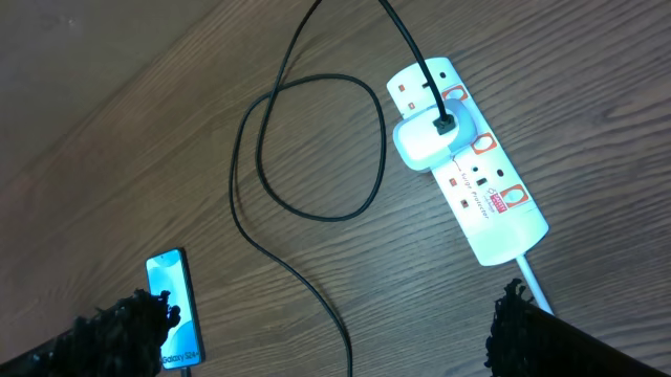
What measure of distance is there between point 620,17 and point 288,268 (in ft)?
1.328

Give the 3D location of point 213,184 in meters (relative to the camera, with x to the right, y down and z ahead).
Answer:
(-0.165, -0.003, 0.472)

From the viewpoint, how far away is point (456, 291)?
0.334 metres

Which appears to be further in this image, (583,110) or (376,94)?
(376,94)

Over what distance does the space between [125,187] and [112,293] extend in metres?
0.171

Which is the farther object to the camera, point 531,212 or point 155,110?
point 155,110

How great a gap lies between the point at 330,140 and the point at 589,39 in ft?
0.874

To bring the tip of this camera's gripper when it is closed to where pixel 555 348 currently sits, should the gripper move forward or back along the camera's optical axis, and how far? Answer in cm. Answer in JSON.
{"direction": "back", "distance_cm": 2.5}

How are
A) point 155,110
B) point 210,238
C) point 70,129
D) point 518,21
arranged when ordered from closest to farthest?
point 518,21, point 210,238, point 155,110, point 70,129

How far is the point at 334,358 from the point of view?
38.0 centimetres

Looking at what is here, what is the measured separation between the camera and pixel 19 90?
513mm

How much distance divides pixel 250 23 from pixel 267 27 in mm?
33

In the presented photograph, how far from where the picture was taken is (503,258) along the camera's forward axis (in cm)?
29.8

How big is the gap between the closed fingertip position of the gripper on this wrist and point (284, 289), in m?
0.336

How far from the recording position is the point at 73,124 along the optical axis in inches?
24.11

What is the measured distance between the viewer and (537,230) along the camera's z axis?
0.291 meters

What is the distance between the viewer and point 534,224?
0.956 ft

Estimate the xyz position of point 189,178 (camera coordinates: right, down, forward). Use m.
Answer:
(-0.207, -0.012, 0.491)

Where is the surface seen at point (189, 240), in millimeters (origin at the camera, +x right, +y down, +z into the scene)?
(-204, 76, 482)

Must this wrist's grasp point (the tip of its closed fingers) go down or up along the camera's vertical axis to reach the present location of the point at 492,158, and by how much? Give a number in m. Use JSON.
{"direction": "up", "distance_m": 0.060}

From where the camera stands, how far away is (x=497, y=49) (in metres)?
0.335

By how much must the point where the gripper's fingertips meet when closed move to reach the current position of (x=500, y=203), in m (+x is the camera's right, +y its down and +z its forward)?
(0.149, -0.020, 0.205)

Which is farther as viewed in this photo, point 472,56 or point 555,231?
point 472,56

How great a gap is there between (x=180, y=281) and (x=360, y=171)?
0.296 meters

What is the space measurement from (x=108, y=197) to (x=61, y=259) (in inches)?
6.48

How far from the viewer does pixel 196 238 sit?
0.476m

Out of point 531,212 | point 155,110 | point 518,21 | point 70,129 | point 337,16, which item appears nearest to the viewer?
point 531,212
